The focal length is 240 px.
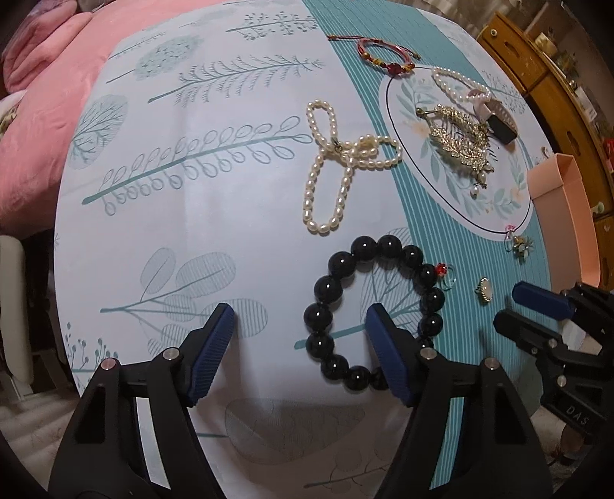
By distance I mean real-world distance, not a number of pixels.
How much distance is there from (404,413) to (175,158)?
0.780 feet

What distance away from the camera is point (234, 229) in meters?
0.135

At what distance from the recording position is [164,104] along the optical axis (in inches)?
6.01

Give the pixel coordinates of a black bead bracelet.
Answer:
[330, 288]

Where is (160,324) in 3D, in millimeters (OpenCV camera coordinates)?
(-86, 51, 121)

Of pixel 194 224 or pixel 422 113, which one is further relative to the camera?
pixel 422 113

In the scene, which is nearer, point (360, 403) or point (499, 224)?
point (360, 403)

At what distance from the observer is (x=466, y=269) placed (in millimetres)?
139

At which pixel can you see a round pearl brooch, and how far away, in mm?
[485,294], 131 mm

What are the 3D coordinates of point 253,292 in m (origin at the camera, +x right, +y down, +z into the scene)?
(-0.027, 0.028, 0.129)

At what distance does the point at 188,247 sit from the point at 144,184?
62 millimetres

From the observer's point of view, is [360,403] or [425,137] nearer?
[360,403]

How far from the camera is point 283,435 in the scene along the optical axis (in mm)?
111

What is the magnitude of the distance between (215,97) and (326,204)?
126 millimetres

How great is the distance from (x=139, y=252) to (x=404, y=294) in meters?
0.171

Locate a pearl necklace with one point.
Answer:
[318,191]

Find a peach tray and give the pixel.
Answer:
(564,214)

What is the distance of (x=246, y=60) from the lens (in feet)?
0.546

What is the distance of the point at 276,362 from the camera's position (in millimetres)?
121

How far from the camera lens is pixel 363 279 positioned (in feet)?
0.438

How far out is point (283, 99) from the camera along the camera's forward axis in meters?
0.156
